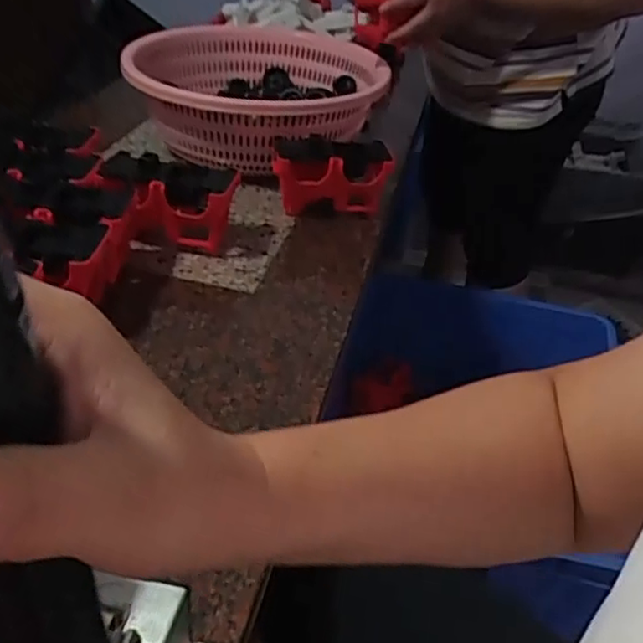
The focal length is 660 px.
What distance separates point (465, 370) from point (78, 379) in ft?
4.319

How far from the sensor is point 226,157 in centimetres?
91.5

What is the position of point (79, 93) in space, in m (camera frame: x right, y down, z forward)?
(-0.594, -0.559, 1.612)

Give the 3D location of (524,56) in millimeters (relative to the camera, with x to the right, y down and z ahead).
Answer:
(316, -413, 1020)

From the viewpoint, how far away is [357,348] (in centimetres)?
139.0

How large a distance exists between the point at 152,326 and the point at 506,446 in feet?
1.523

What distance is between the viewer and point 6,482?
121mm

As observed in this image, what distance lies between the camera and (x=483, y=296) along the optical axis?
131.1 centimetres

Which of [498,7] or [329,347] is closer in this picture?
[329,347]

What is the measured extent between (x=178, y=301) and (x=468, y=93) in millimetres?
678

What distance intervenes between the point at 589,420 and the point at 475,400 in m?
0.050

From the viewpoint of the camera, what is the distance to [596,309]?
2.117 m

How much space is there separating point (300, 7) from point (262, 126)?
48.2 cm

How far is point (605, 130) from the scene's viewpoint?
209.3 cm

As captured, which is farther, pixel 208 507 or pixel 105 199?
pixel 105 199

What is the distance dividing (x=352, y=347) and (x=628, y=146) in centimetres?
139.1

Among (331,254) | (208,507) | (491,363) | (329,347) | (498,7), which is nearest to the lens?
(208,507)

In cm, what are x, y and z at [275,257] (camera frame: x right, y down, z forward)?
(-5.7, -7.8, 80.6)

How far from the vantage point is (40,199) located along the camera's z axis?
0.669 meters

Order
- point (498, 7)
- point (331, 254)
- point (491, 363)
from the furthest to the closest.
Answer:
1. point (491, 363)
2. point (498, 7)
3. point (331, 254)

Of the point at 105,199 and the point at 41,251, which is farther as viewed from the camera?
the point at 105,199

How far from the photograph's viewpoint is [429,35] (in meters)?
0.979

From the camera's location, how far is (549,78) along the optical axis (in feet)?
3.423
